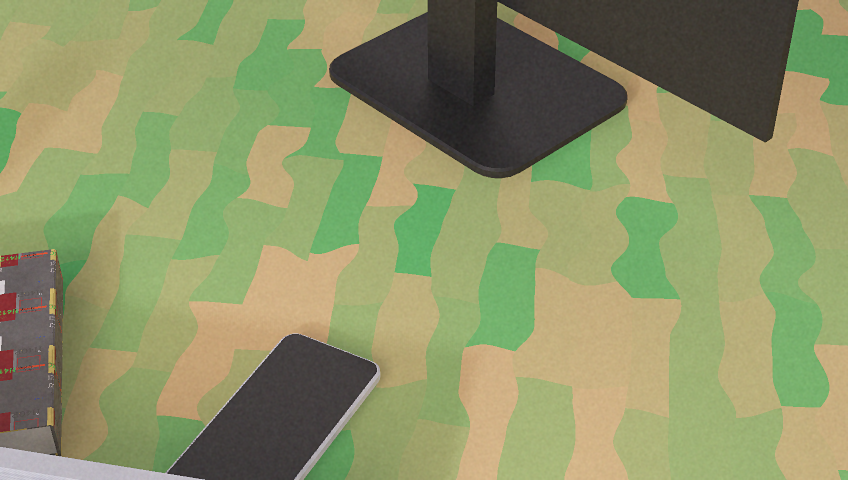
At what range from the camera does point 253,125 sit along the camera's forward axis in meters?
1.15

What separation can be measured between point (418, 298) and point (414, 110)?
218 millimetres

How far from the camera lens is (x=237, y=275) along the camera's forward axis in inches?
39.77

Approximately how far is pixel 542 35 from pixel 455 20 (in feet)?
0.52

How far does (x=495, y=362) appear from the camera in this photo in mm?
941

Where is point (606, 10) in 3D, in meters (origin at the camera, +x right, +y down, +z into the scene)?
(0.134, -0.169, 1.022)

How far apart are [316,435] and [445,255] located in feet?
0.66

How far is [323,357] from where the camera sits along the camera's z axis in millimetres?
934

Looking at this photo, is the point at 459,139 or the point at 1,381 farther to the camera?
the point at 459,139

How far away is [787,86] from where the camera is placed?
3.903 feet

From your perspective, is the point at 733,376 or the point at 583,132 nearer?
the point at 733,376

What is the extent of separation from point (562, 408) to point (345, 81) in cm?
40.0

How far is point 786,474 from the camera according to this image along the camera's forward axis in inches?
34.06

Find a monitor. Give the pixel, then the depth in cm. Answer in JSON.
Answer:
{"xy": [557, 87], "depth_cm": 117.3}

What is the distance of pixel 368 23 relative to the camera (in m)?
1.27

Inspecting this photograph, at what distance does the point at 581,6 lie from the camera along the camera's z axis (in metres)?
1.04

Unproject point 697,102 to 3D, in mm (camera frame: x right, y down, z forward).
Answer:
(196, -98, 996)

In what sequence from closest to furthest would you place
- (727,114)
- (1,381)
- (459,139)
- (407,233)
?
(1,381) < (727,114) < (407,233) < (459,139)
